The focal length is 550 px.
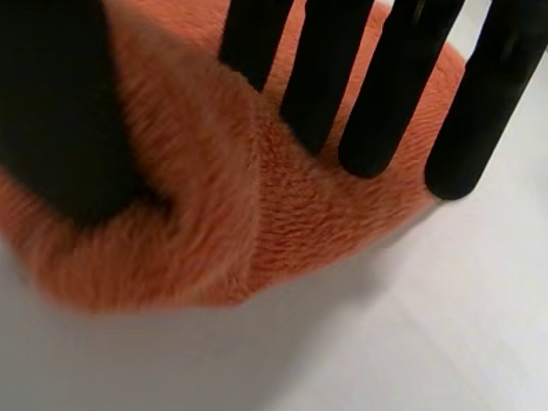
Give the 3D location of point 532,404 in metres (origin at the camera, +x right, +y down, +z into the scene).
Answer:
(0.088, 0.068, 0.184)

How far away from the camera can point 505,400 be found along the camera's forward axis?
0.584 ft

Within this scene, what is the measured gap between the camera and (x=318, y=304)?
0.162 meters

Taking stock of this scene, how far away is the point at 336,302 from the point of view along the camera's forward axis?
0.166 m

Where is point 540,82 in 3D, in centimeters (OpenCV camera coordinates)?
(23.8, -11.0, 49.0)

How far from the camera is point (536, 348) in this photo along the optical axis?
0.207m

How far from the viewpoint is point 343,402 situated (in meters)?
0.145

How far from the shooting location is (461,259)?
0.714ft

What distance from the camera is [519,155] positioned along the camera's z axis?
32.8 cm

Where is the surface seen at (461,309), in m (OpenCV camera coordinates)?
(0.068, 0.038, 0.198)

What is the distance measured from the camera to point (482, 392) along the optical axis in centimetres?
17.5

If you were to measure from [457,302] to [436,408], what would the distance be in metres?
0.050

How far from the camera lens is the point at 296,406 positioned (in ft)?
0.455
